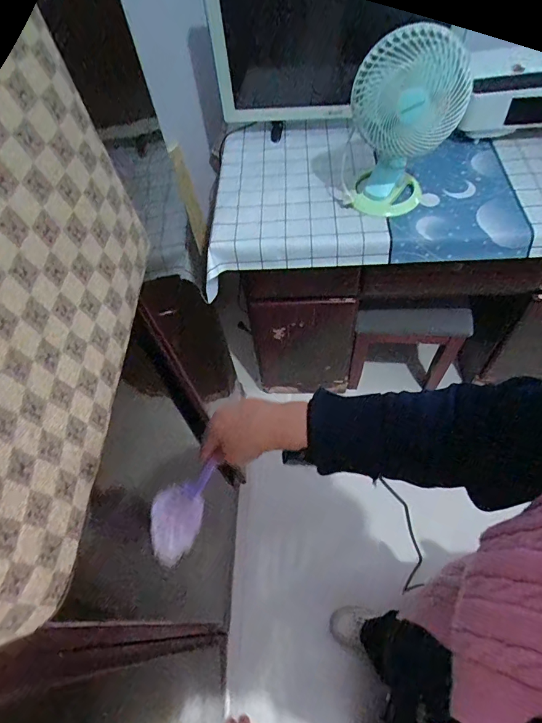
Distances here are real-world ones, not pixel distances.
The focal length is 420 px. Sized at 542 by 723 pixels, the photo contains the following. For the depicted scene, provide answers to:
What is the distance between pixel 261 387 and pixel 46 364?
146.9 cm

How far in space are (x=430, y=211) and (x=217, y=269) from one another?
21.45 inches

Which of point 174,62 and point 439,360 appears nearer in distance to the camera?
point 174,62

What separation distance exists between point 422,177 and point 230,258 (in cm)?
54.2

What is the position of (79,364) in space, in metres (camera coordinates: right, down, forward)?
(-0.120, 0.002, 0.262)

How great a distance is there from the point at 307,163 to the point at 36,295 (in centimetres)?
109.8

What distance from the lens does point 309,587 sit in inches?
54.10

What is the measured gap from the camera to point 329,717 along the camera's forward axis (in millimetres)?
1193

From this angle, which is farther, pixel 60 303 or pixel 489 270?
pixel 489 270

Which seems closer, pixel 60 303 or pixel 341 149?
pixel 60 303

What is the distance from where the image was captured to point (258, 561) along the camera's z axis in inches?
53.63

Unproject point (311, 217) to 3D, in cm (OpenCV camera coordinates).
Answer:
(10.0, -35.5, 103.3)

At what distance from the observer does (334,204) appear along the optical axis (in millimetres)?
1049

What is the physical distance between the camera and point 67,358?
0.25 m

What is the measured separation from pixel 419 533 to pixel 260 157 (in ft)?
4.19

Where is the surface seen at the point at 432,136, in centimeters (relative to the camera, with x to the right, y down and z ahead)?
(36.8, -51.2, 95.3)

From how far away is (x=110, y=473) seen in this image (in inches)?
38.79

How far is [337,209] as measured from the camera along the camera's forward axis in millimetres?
1031

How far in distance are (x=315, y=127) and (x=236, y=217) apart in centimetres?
47.4

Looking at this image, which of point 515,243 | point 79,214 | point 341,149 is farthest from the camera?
point 341,149

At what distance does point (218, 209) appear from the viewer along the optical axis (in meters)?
1.05

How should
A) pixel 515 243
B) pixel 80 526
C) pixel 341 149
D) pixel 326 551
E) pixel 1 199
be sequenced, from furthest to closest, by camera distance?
pixel 326 551 → pixel 341 149 → pixel 515 243 → pixel 80 526 → pixel 1 199

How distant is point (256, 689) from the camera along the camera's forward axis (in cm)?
118.7
